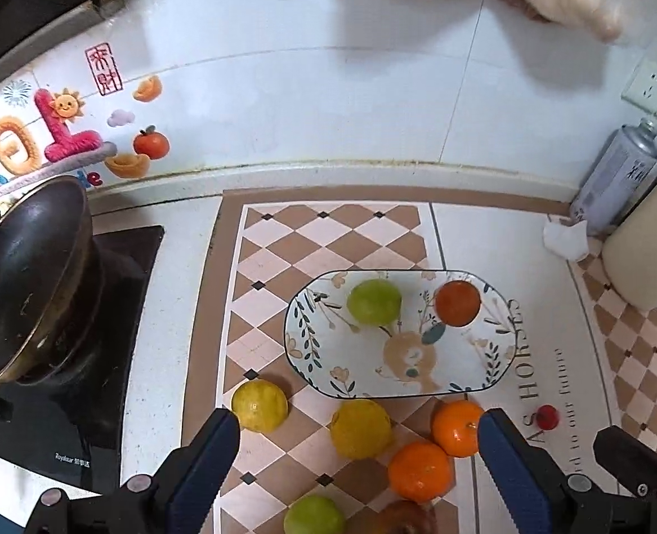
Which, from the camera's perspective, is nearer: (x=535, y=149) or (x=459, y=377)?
(x=459, y=377)

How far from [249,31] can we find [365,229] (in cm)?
32.1

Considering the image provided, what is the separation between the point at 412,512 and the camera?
254mm

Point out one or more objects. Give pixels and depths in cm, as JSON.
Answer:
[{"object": "checked mat", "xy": [264, 323], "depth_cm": 42.2}, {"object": "oval plate", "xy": [490, 368], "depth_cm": 36.2}]

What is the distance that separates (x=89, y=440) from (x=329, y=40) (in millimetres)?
579

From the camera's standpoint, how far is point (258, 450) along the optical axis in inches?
13.19

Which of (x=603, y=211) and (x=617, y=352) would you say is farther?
(x=603, y=211)

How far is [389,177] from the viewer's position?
53.5 centimetres

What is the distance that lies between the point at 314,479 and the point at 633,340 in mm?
529

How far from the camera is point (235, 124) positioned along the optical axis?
0.46m

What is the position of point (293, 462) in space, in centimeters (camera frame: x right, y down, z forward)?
(-4.1, 20.8, 32.7)

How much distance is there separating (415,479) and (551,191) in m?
0.55

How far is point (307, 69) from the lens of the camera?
0.39m

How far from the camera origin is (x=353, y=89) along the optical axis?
41.6 cm

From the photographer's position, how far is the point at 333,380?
0.36m

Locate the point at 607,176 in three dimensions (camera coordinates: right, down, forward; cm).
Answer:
(44.3, -16.9, 41.4)

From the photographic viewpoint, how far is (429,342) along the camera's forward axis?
39.4cm

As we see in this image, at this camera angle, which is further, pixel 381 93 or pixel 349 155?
pixel 349 155
